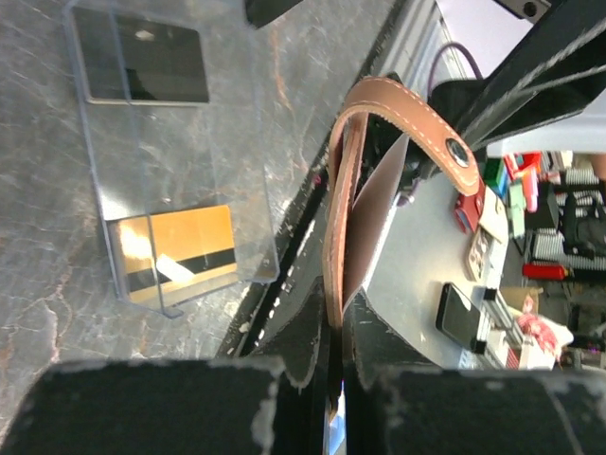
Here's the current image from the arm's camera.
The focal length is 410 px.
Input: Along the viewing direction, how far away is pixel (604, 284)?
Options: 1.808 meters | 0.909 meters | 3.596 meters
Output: 3.596 meters
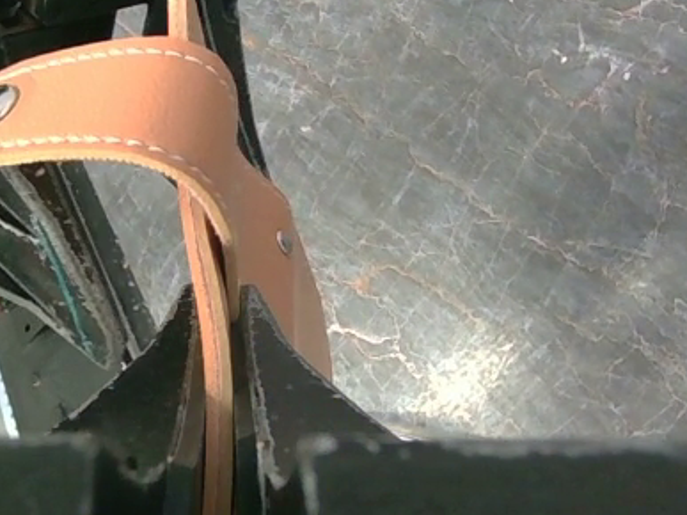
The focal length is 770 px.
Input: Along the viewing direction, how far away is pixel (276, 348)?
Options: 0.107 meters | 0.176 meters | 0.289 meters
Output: 0.107 meters
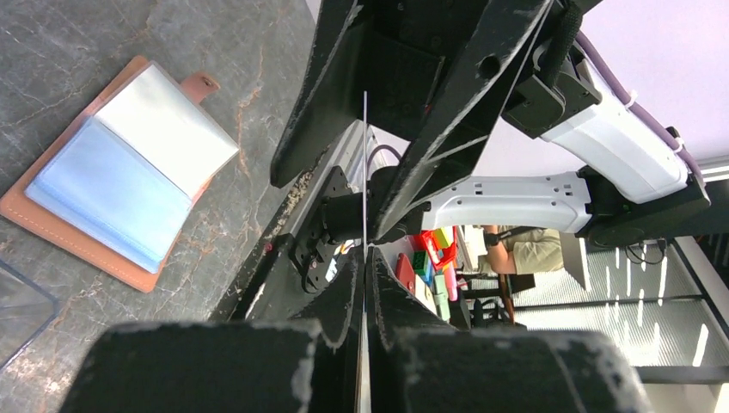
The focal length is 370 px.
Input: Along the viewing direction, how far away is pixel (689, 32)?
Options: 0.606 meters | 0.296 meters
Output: 0.606 meters
